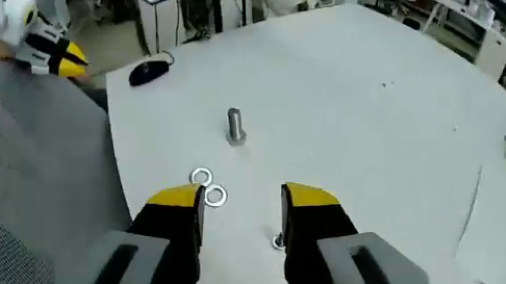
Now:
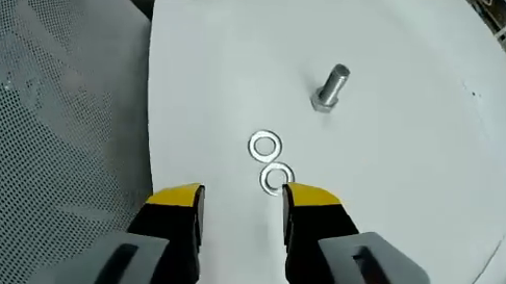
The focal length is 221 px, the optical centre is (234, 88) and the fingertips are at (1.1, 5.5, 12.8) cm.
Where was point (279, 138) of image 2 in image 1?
[210, 171]
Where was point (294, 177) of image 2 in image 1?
[226, 192]
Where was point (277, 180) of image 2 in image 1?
[215, 196]
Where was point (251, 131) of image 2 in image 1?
[190, 170]
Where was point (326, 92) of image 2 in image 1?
[233, 130]
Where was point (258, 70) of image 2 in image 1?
[188, 129]
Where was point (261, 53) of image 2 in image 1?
[189, 118]
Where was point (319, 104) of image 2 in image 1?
[232, 140]
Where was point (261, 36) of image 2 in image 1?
[188, 106]
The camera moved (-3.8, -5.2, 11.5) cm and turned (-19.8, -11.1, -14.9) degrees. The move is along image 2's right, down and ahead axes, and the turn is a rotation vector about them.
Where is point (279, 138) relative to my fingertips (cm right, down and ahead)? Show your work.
In image 1: (210, 171)
Lens distortion: small
With the camera's turn undone = (210, 171) rotated by (19.8, 11.1, 14.9) degrees = (243, 88)
Shift in y = 88 − 138 = -50 px
Pixels from centre = 88 − 88 = 0 px
Depth = (focal length × move down − pixels from centre × move ahead) / shift = (221 × (-5.2) − 0 × 11.5) / (-50) = (-1149.2 − 0) / (-50) = -1149.2 / (-50) = 23.0 cm
Right of the camera ≈ 4.9 cm
Down from the camera ≈ 5.4 cm
Offset = (right, down, depth) − fingertips = (4.9, 5.4, 23.0) − (1.1, 5.5, 12.8) = (3.8, -0.1, 10.2) cm
Between the fingers? no
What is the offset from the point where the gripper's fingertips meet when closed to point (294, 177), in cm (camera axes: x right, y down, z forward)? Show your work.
In image 1: (226, 192)
Lens distortion: small
With the camera's turn undone = (226, 192) rotated by (19.8, 11.1, 14.9) degrees = (253, 110)
Shift in y = 110 − 177 = -67 px
Pixels from centre = 110 − 88 = 22 px
Depth = (focal length × move down − pixels from centre × move ahead) / shift = (221 × (-5.2) − 22 × 11.5) / (-67) = (-1149.2 − 253) / (-67) = -1402.2 / (-67) = 20.9 cm
Right of the camera ≈ 6.2 cm
Down from the camera ≈ 9.2 cm
Offset = (right, down, depth) − fingertips = (6.2, 9.2, 20.9) − (1.1, 5.5, 12.8) = (5.1, 3.7, 8.1) cm
Between the fingers? no
